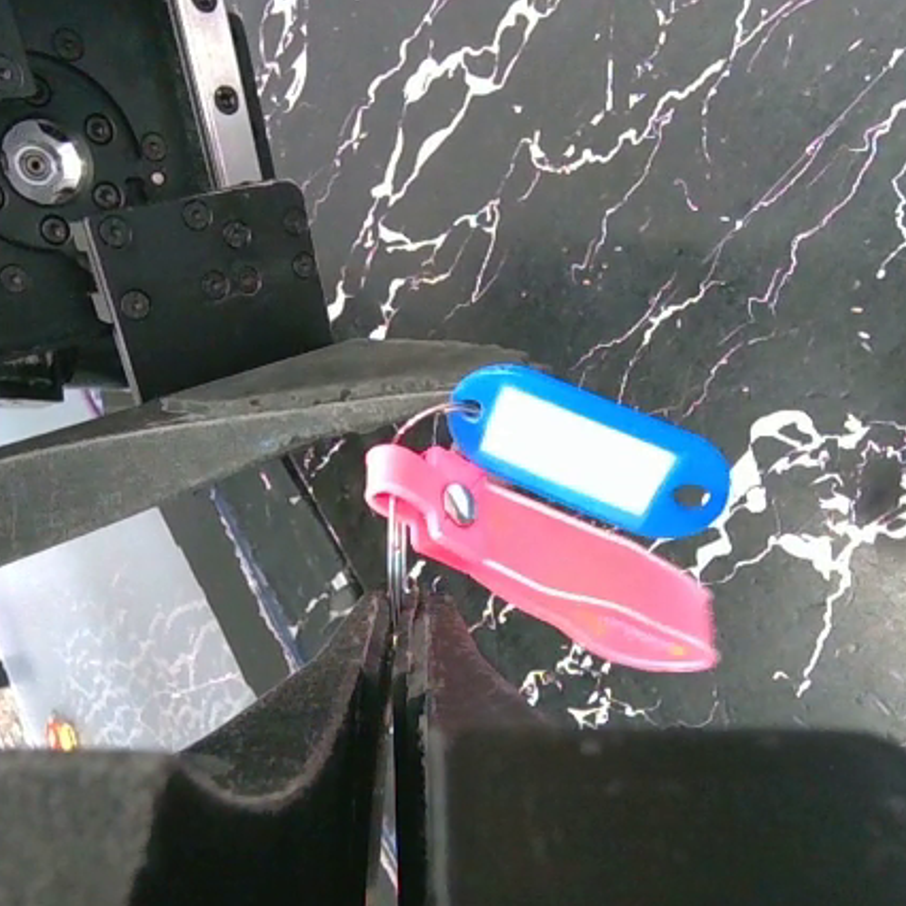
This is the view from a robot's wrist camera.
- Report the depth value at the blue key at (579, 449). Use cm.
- 14.3 cm
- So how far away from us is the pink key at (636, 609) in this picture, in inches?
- 6.1 in
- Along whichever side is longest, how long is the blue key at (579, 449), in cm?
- 5.1 cm
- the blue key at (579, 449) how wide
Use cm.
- 2.0 cm
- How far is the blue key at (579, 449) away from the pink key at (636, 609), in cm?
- 3.4 cm
